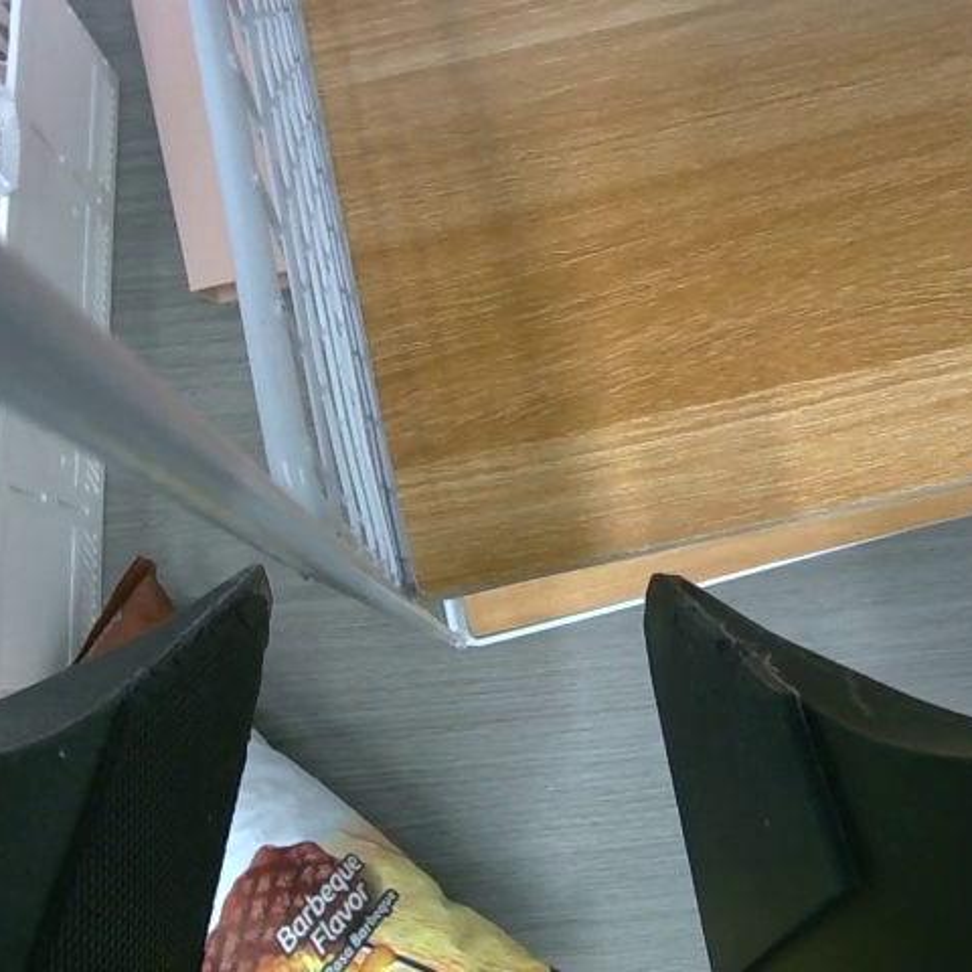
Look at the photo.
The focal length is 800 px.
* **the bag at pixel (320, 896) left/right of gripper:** left
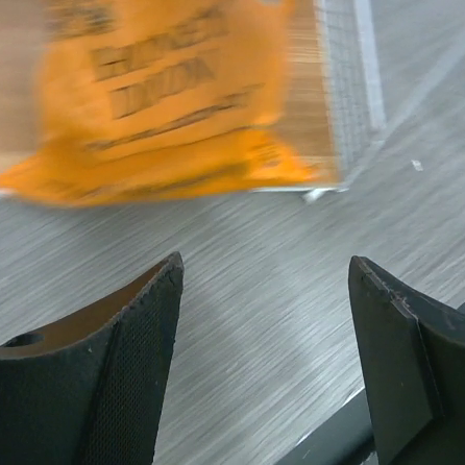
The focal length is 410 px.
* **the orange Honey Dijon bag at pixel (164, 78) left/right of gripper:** left
